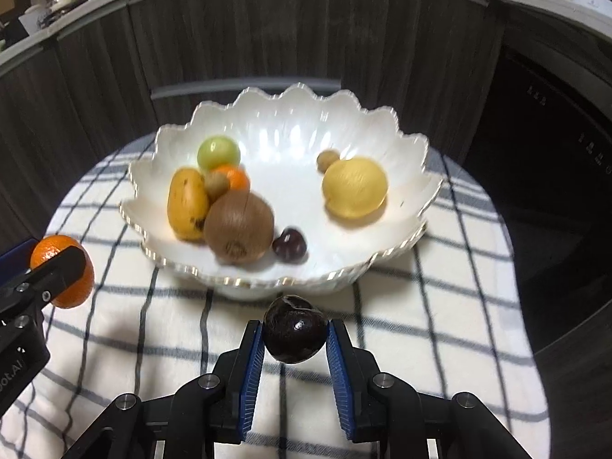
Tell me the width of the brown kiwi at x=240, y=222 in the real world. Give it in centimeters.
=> It's about 6 centimeters across.
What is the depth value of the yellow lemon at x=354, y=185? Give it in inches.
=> That's 9 inches.
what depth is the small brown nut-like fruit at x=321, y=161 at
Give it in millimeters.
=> Roughly 292 millimeters.
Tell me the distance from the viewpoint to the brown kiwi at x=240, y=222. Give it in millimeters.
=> The brown kiwi at x=240, y=222 sits about 203 millimeters away.
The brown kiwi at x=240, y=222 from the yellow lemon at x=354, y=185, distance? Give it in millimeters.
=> I'd say 97 millimeters.
